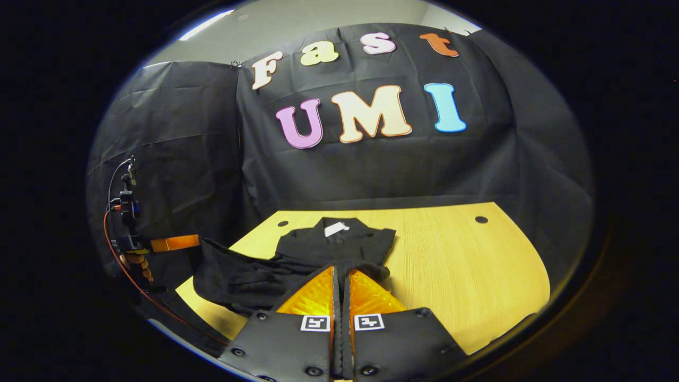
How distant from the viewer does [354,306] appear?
0.280 ft

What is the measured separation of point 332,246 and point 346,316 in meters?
0.44

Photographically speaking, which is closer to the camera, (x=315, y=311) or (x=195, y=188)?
(x=315, y=311)

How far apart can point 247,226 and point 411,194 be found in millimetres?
1034

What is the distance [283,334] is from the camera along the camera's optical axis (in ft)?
0.18

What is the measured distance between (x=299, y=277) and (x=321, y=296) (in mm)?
333

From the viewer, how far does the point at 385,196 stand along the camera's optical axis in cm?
91.6

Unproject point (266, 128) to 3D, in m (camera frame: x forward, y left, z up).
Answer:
(0.902, 0.420, 0.549)

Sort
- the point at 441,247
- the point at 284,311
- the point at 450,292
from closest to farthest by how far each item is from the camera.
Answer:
the point at 284,311 < the point at 450,292 < the point at 441,247

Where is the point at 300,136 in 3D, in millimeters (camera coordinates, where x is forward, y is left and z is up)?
(880, 194, 446)

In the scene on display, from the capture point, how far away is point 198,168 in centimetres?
69.3

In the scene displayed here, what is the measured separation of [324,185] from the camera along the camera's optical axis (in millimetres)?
989

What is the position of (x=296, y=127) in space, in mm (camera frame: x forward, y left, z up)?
(861, 218, 505)

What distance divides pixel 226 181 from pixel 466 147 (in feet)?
4.41

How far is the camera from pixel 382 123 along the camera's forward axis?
733mm

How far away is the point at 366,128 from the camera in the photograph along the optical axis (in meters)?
0.77

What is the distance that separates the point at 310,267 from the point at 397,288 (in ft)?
0.73

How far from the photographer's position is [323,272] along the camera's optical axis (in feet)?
0.43

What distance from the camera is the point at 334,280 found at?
11.8 centimetres

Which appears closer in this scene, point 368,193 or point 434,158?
point 434,158

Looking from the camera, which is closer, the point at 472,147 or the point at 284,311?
the point at 284,311

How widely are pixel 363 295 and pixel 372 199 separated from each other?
0.88 meters

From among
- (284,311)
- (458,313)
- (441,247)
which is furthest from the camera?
(441,247)
